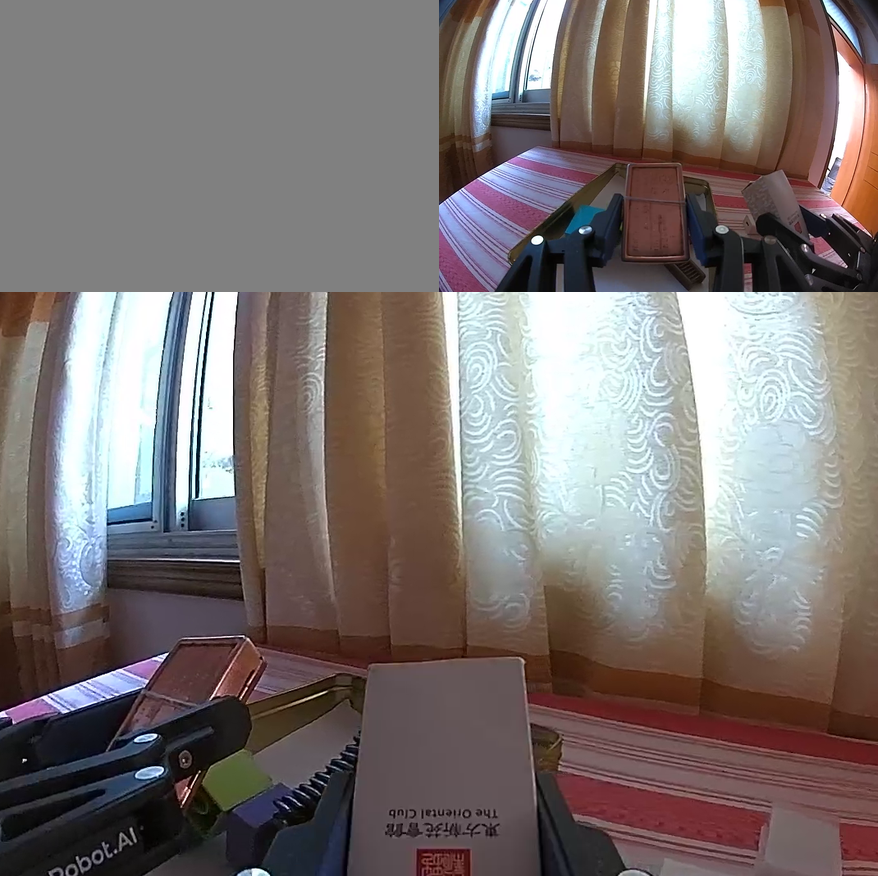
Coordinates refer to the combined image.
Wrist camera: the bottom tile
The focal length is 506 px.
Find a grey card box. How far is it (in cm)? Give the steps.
Pixel: (445, 812)
Opposite edges: (349, 822), (537, 814)
Apparent size = sqrt((537 - 349)^2 + (822 - 814)^2) = 188 px
Physical size ≈ 4.0 cm
Distance = focal length * physical size / apparent size = 506 * 4.0 / 188 = 10.8 cm
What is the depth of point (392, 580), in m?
0.558
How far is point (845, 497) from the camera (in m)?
0.345
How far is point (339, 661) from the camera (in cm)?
60.6
